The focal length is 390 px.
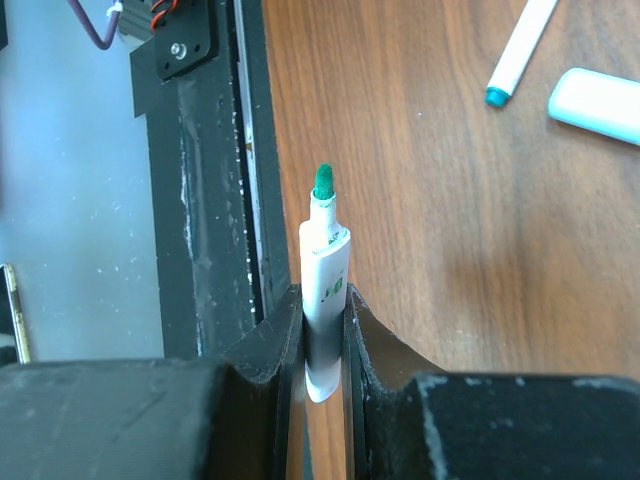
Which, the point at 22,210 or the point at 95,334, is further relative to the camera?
the point at 22,210

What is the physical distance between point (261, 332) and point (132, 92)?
1.242 feet

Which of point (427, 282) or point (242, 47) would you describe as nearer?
point (427, 282)

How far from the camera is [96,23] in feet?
1.39

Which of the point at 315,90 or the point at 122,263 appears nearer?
the point at 315,90

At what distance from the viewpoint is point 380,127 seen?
0.818 ft

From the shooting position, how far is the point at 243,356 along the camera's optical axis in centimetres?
8.1

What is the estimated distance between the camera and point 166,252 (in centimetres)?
35.4

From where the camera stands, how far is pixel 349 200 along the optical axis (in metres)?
0.26

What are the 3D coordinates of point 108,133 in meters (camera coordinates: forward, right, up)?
(0.407, -0.229, 0.118)

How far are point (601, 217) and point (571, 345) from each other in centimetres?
6.4

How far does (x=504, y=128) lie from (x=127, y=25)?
1.240 feet

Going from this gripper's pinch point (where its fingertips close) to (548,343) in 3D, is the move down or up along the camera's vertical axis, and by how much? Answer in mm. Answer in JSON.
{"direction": "down", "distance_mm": 32}

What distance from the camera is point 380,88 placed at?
24.9 centimetres

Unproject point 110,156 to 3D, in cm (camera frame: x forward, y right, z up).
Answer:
(40.4, -22.6, 9.3)

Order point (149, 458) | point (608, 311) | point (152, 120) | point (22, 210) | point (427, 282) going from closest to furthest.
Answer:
point (149, 458) < point (608, 311) < point (427, 282) < point (152, 120) < point (22, 210)

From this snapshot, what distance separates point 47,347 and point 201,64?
15.54 inches

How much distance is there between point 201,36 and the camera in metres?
0.32

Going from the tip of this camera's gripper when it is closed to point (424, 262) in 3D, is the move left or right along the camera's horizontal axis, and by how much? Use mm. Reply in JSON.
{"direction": "right", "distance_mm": 59}

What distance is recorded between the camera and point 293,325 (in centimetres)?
10.2

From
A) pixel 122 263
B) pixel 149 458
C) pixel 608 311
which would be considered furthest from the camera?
pixel 122 263

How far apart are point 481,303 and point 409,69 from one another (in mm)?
146

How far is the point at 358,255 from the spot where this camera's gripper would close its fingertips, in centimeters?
11.1

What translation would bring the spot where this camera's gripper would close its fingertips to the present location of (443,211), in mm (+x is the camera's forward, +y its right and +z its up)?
(78, 68, 38)

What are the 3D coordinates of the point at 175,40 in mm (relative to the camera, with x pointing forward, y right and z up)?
(342, -134, 180)

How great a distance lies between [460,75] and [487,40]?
0.02 metres

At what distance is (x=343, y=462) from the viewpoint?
0.26 metres
